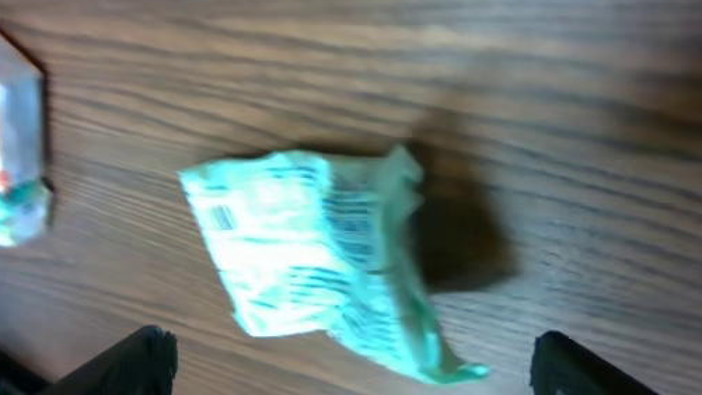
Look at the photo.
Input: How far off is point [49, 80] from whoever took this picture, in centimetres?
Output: 22.4 centimetres
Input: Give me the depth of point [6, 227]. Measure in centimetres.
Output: 26.9 centimetres
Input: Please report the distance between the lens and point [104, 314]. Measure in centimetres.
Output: 32.7 centimetres
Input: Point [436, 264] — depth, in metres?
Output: 0.158 metres
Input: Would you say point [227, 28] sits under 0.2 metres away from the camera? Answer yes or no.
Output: yes
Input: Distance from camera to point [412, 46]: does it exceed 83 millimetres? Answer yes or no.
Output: yes
